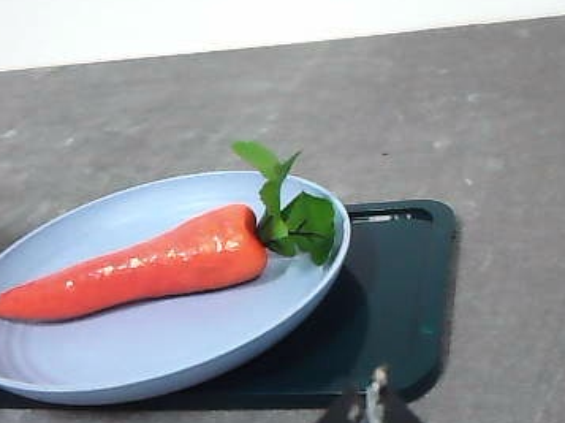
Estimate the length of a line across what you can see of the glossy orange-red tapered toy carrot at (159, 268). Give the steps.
Physical size: about 13.4 cm
Endpoints: (9, 318), (259, 235)
Size in pixels = sqrt((259 - 9)^2 + (318 - 235)^2) = 263 px
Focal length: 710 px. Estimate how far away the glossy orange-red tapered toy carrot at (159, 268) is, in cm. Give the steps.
Depth = focal length * physical size / size in pixels = 710 * 13.4 / 263 = 36.2 cm
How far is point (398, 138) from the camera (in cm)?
53.3
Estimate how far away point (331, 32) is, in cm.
77.8
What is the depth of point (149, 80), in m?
0.755
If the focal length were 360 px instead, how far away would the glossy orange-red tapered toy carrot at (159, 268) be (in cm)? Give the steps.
Depth = focal length * physical size / size in pixels = 360 * 13.4 / 263 = 18.3 cm
